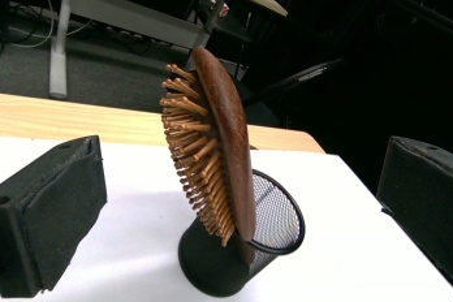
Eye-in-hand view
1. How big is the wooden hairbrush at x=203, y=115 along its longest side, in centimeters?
It's 10.9 cm long.
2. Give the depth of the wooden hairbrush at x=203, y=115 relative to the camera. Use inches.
Roughly 5.4 in.
